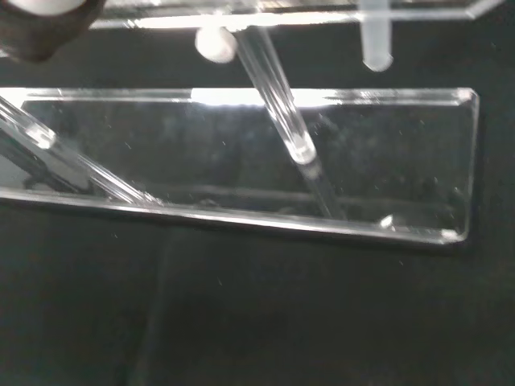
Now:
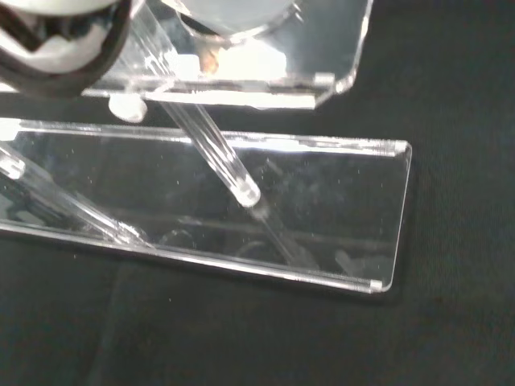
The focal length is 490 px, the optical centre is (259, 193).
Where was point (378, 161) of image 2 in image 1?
[441, 110]
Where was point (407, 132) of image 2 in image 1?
[470, 78]
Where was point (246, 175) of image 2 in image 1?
[304, 130]
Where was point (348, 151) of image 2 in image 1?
[409, 102]
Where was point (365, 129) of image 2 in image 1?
[424, 78]
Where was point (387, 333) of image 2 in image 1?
[466, 287]
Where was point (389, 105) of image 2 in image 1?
[447, 52]
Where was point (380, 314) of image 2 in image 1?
[456, 268]
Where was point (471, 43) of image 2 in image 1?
out of view
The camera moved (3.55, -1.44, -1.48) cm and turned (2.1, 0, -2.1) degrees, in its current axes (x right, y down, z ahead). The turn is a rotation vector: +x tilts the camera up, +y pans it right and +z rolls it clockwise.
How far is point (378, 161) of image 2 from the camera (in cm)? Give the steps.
Same point in image 1: (441, 110)
Lens distortion: small
Without the rotation = (441, 110) rotated by (-2.1, 0, 2.1) degrees = (443, 135)
Disparity in x = 443 − 378 = 65 px
Pixels from centre = 443 − 259 = 184 px
Depth = (focal length × move right − pixels from centre × move ahead) ÷ disparity = (490 × 3.55 − 184 × (-1.48)) ÷ 65 = (1739.5 − (-272.32)) ÷ 65 = 2011.82 ÷ 65 = 31.0 cm
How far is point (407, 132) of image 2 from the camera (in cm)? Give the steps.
Same point in image 1: (470, 78)
Lens distortion: small
Without the rotation = (470, 78) rotated by (-2.1, 0, 2.1) degrees = (472, 105)
Disparity in x = 472 − 407 = 65 px
Pixels from centre = 472 − 259 = 213 px
Depth = (focal length × move right − pixels from centre × move ahead) ÷ disparity = (490 × 3.55 − 213 × (-1.48)) ÷ 65 = (1739.5 − (-315.24)) ÷ 65 = 2054.74 ÷ 65 = 31.6 cm
